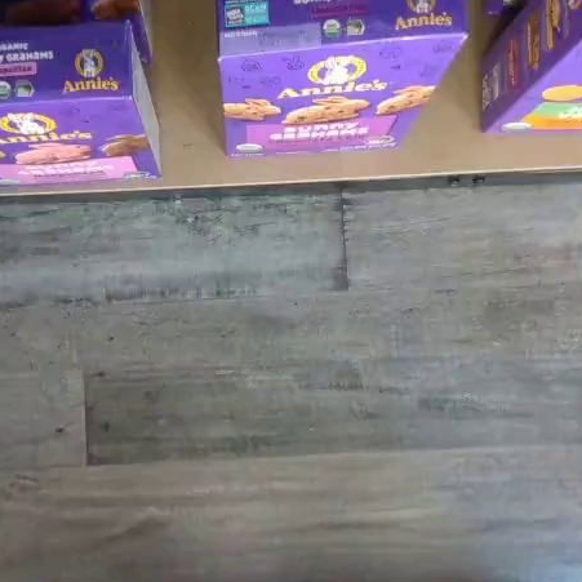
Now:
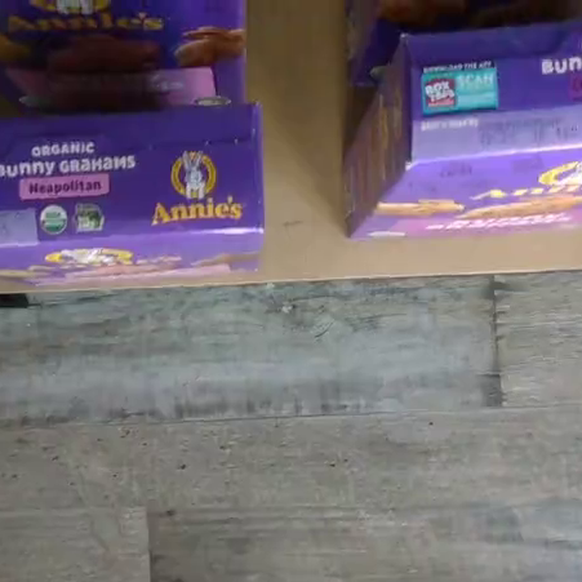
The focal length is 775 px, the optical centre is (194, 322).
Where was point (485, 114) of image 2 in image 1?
[262, 28]
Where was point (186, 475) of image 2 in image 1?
[113, 345]
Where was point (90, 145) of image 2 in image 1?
[26, 44]
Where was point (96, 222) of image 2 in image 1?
[28, 91]
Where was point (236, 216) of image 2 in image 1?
[114, 88]
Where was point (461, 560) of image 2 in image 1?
[317, 404]
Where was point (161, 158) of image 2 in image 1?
[69, 52]
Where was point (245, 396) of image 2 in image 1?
[159, 286]
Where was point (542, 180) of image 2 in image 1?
[311, 77]
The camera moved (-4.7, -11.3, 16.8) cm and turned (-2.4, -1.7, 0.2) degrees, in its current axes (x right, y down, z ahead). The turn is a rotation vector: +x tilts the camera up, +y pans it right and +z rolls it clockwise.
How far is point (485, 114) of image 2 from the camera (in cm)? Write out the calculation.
In image 1: (262, 28)
Lens distortion: small
Without the rotation = (262, 28) rotated by (2.4, 1.7, -0.2) degrees = (285, -11)
Shift in x = 285 - 485 = -200 px
Pixels from centre = 285 - 194 = 91 px
Depth = (focal length * move right - pixels from centre * move ahead) / shift = (775 * (-4.7) - 91 * 16.8) / (-200) = (-3642.5 - 1528.8) / (-200) = -5171.3 / (-200) = 25.9 cm
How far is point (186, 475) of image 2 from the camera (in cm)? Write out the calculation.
In image 1: (113, 345)
Lens distortion: small
Without the rotation = (113, 345) rotated by (2.4, 1.7, -0.2) degrees = (136, 313)
Shift in y = 313 - 475 = -162 px
Pixels from centre = 313 - 322 = -9 px
Depth = (focal length * move down - pixels from centre * move ahead) / shift = (775 * (-11.3) - (-9) * 16.8) / (-162) = (-8757.5 - (-151.2)) / (-162) = -8606.3 / (-162) = 53.1 cm
